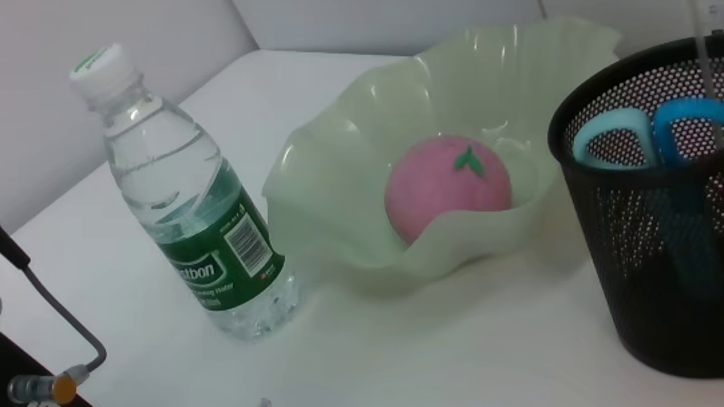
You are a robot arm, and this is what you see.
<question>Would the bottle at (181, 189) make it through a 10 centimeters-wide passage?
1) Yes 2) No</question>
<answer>1)</answer>
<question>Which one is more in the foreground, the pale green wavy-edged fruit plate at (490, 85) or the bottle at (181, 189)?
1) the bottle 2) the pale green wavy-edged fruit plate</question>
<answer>1)</answer>
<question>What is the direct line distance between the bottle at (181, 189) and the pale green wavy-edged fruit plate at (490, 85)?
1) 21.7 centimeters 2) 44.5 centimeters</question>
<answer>1)</answer>
